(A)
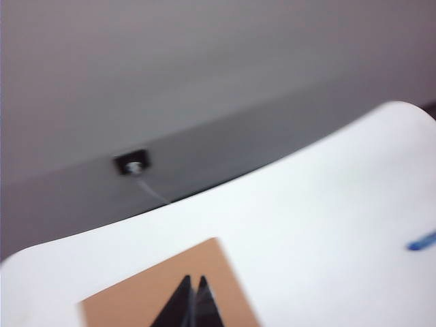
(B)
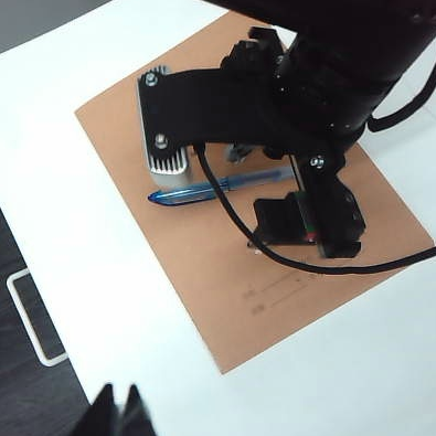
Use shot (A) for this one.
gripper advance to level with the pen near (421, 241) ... 0.257 meters
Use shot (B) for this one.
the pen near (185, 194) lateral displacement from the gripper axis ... Right: 0.021 meters
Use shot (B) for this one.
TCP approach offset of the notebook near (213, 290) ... 0.244 meters
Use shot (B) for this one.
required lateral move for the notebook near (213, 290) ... Right
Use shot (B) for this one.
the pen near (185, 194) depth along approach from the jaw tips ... 0.289 meters
